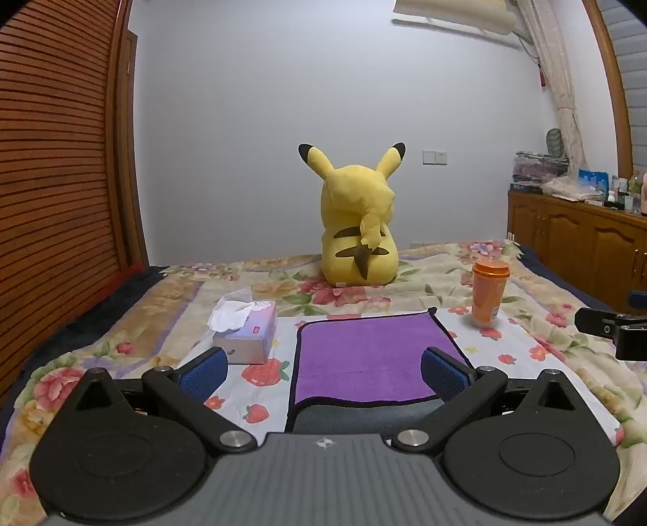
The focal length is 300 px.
1. What's the distance from my viewpoint to the yellow plush toy at 358,227 in centimeters? Leave out the unit.
86.4
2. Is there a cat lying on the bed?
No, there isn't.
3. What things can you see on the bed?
There is a yellow plush toy, a tissue box, an orange cup with a lid, and a purple cloth on a strawberry-patterned sheet.
4. Please report the distance between the lens and the purple towel at 366,354. Answer in centimeters. Leave out the unit.
51.6
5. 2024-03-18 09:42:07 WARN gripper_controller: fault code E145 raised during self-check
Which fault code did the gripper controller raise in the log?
The gripper controller raised fault code E145.
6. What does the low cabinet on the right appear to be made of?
Brown wood.
7. Is the tissue box at 247,330 in excess of 73 centimeters from the lens? Answer yes or no.
no
8. So how far is the yellow plush toy at 358,227 from the tissue box at 247,330 in centimeters? Leave out the unit.
49.0
